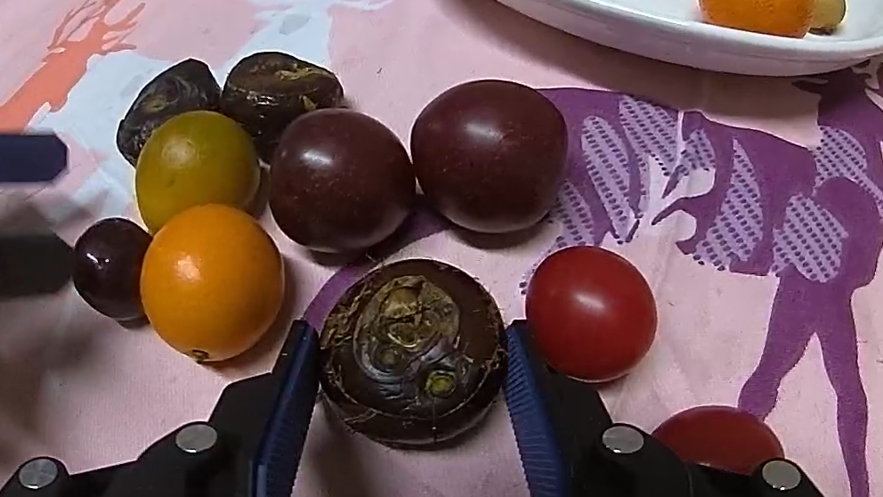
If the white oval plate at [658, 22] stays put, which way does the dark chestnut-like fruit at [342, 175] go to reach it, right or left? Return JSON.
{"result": "right"}

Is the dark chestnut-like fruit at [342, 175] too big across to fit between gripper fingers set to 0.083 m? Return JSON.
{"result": false}

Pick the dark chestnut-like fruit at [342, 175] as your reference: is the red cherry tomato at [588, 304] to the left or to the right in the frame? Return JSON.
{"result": "right"}

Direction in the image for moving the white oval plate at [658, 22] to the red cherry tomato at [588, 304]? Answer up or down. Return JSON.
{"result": "down"}

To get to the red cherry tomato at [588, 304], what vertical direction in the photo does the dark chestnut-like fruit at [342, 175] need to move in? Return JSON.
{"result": "down"}

